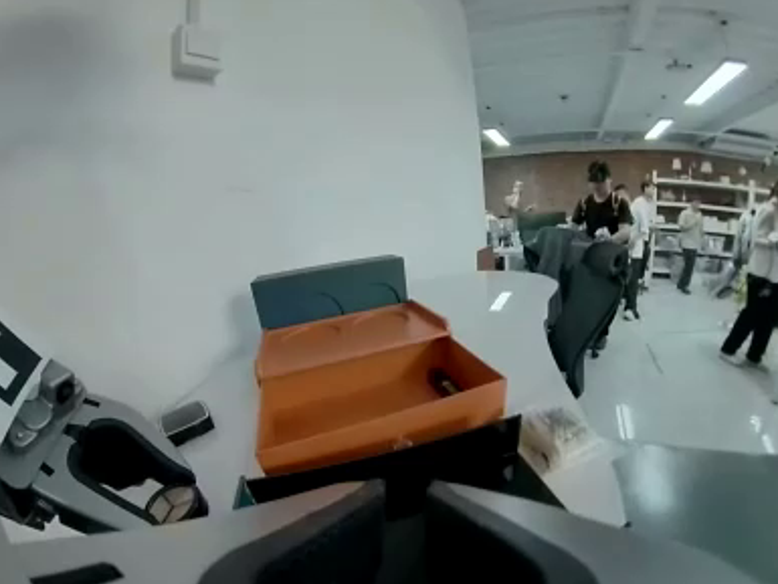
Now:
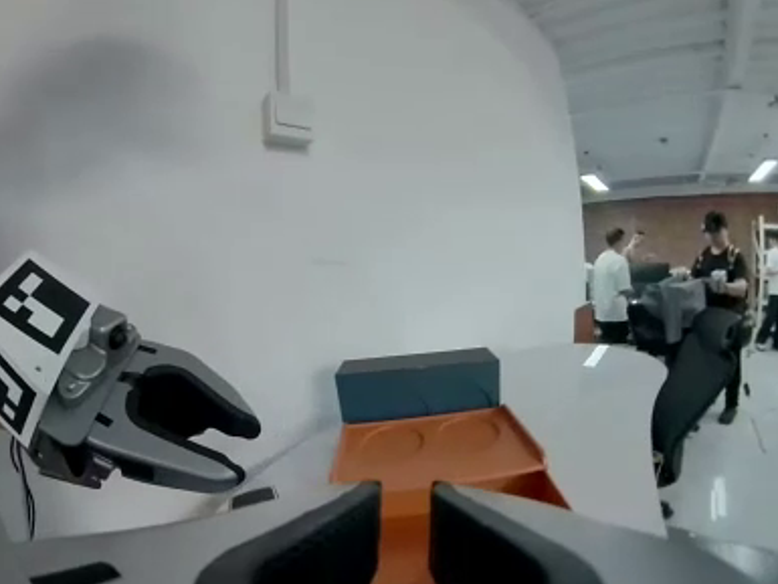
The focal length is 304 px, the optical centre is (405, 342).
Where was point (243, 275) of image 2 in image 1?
[153, 201]
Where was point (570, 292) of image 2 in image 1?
[472, 232]
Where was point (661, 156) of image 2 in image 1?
[561, 113]
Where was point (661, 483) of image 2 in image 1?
[571, 393]
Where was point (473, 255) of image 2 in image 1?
[377, 191]
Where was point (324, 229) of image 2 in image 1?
[230, 157]
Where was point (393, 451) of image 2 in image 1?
[311, 345]
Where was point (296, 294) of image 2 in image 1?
[205, 219]
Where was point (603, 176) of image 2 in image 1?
[504, 132]
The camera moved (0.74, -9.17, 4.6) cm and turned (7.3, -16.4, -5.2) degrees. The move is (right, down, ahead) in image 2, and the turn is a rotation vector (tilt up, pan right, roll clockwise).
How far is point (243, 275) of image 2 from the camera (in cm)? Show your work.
In image 1: (153, 201)
Lens distortion: too large to triangulate
Depth by eye ≈ 46.3 cm
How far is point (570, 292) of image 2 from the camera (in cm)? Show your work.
In image 1: (472, 232)
Lens distortion: too large to triangulate
Depth by eye ≈ 165.3 cm
